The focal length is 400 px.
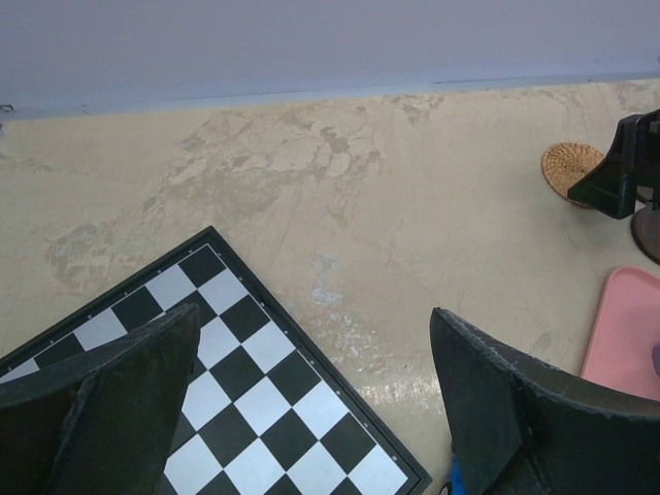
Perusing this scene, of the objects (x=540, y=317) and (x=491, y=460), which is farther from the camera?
(x=540, y=317)

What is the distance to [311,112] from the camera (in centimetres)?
53.6

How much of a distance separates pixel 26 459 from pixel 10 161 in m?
0.53

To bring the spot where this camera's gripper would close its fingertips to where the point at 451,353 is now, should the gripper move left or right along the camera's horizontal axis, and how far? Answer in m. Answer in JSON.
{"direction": "right", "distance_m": 0.043}

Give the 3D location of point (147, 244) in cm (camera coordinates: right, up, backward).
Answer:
(-20.0, 0.6, -42.5)

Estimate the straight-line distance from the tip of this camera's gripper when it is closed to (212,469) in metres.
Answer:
0.24

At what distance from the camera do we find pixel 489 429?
9.3 cm

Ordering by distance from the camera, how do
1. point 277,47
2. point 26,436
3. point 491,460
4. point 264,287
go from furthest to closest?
point 277,47 → point 264,287 → point 491,460 → point 26,436

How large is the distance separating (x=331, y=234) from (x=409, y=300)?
0.370 ft

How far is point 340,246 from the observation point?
44.7 cm

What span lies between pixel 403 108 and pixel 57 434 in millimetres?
558

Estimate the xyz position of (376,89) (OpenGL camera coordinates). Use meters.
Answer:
(0.058, 0.231, -0.574)

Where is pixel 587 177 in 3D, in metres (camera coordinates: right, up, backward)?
(0.278, 0.081, -0.441)

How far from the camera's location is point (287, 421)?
1.116 feet

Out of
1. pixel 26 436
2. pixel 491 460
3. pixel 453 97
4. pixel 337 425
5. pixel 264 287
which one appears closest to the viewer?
pixel 26 436

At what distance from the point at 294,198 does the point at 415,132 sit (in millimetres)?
195

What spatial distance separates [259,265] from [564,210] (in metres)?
0.38

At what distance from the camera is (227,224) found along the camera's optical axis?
1.463 feet

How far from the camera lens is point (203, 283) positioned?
390 millimetres

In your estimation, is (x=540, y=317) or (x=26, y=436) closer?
(x=26, y=436)

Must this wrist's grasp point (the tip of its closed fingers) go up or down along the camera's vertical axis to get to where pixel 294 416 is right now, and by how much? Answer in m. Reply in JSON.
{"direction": "down", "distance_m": 0.117}

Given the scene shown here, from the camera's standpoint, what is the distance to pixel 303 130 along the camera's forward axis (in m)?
0.52

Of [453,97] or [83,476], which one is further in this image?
[453,97]

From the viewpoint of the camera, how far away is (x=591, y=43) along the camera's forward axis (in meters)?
0.61

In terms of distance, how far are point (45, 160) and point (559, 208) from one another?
2.042 ft

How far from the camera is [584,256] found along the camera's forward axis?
47.3 cm

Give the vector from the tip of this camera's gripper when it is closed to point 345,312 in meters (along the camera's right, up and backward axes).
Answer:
(0.018, -0.039, -0.264)
